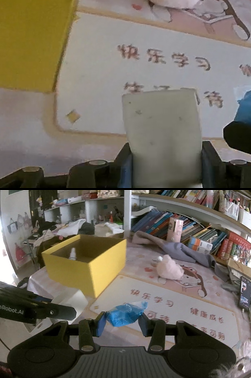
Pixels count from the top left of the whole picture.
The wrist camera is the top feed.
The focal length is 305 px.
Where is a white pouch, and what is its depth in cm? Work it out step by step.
Position in the image: (162, 141)
Edge pixels: (130, 148), (202, 139)
Apparent span = sqrt((202 - 130)**2 + (148 - 139)**2) = 73 px
Physical span ~ 3.0 cm
Distance = focal length * physical span / apparent span = 305 * 3.0 / 73 = 12.5 cm
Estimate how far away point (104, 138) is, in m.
0.289
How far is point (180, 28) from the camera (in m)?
0.477
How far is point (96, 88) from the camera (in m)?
0.326
